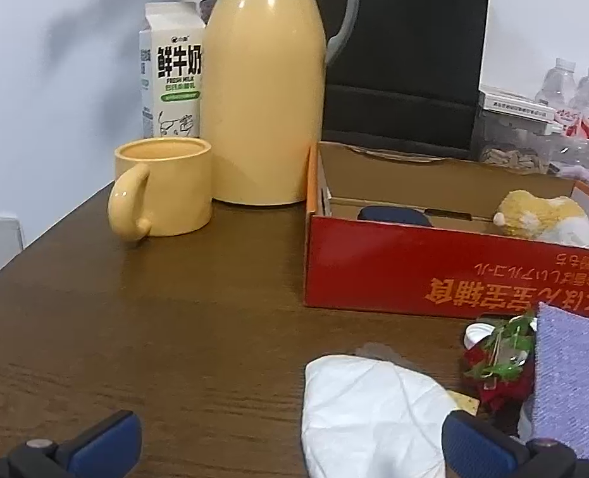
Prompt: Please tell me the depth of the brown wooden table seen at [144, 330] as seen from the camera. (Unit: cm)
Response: 29.9 cm

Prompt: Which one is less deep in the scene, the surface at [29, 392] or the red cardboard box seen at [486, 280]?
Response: the surface at [29, 392]

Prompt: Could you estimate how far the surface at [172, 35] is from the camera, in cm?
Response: 53.8 cm

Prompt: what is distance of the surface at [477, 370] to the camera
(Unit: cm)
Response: 24.8 cm

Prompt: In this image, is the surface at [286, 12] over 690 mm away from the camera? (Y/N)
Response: N

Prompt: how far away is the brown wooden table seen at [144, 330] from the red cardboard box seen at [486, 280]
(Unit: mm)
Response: 238 mm

